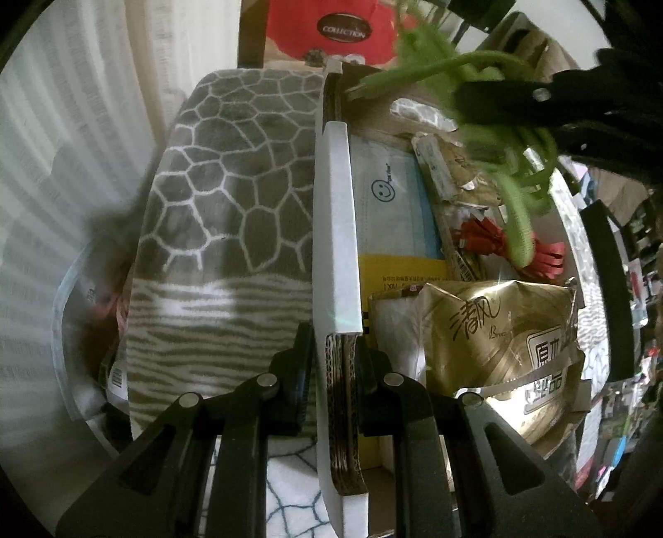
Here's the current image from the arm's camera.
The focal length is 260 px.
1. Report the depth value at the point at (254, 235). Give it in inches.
6.0 inches
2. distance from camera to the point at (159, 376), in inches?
4.5 inches
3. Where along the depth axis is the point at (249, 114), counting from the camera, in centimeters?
18.2 centimeters
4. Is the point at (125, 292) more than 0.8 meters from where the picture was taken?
nope
